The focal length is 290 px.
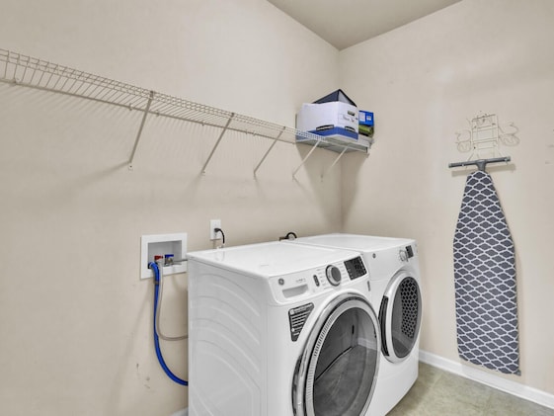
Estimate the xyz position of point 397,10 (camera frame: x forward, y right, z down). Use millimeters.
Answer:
(2166, 907, -1484)

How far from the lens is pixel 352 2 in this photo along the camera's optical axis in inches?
82.4

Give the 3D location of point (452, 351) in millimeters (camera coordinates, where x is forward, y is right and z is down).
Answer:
(2094, 1284, 1044)

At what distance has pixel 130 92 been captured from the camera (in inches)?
54.6

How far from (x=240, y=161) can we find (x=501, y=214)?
1728 millimetres

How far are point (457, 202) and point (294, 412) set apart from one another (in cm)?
178

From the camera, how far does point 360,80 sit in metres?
2.61

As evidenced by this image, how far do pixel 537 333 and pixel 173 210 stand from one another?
2.31m

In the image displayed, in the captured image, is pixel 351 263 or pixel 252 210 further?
pixel 252 210

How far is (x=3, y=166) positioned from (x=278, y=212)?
1.50 m

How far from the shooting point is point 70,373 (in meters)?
1.29

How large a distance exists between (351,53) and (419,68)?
687mm

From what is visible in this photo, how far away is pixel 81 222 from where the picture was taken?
1317 millimetres

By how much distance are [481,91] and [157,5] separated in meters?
2.09

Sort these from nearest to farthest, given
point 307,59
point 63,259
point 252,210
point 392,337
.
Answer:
point 63,259
point 392,337
point 252,210
point 307,59

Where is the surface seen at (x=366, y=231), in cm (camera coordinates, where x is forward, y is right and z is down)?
(256, 80, 21)

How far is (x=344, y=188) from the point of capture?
274 centimetres

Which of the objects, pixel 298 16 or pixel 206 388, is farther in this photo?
pixel 298 16

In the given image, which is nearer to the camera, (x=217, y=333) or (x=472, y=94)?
(x=217, y=333)

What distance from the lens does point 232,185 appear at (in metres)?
1.88

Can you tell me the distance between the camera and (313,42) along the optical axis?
97.4 inches

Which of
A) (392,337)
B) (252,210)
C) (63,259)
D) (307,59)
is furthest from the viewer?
(307,59)

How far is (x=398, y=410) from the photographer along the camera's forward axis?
1.70m
